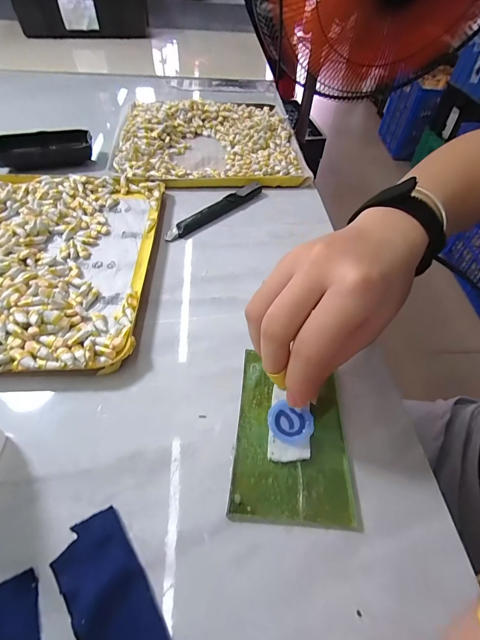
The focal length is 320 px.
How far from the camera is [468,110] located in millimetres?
1403

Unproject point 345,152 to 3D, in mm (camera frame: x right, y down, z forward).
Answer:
(567, -903, 1713)

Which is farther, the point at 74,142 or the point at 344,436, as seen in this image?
the point at 74,142

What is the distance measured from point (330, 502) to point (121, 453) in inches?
4.84

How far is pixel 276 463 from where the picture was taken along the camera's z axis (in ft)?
0.614

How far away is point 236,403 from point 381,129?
2390mm

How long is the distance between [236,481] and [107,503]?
0.071 metres

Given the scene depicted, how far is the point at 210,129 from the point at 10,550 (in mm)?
496

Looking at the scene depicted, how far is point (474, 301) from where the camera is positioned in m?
1.270

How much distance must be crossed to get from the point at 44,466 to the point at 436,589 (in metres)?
0.216

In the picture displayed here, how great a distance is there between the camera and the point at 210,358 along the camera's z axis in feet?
0.769

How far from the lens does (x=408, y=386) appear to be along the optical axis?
1.144 meters

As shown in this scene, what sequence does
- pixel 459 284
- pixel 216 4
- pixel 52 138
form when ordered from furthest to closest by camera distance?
pixel 459 284, pixel 216 4, pixel 52 138

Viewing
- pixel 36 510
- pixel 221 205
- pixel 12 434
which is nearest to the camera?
pixel 36 510

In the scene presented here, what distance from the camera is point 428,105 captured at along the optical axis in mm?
1747

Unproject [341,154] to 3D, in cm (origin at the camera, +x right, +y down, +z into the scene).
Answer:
(54.7, -89.6, 172.6)

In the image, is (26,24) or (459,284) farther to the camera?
(459,284)

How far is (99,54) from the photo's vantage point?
71.4 centimetres

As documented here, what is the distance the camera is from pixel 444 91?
5.468ft

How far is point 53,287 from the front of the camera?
25.3cm

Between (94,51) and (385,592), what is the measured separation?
0.998m

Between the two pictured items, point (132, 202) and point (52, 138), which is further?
point (52, 138)

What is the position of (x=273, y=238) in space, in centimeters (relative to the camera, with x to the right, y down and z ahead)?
(3.4, -8.3, 32.4)
